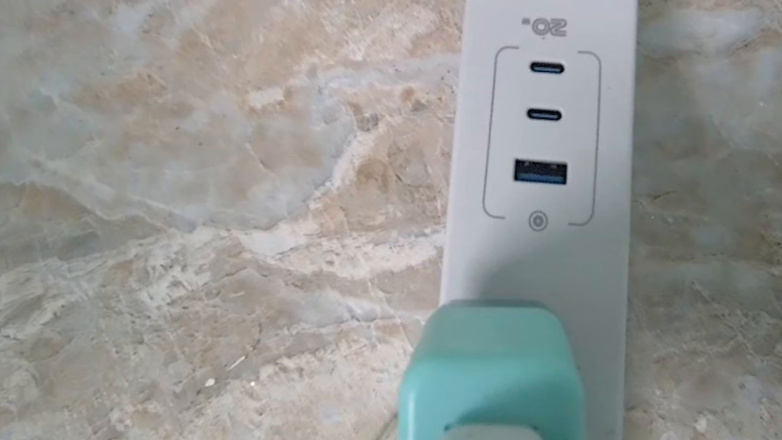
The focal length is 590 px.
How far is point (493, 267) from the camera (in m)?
0.137
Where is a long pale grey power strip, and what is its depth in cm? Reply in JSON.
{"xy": [544, 121], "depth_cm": 14.2}
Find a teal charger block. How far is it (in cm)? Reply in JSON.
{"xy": [491, 370], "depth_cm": 8.0}
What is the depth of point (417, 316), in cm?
16.5
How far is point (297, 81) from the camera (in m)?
0.177
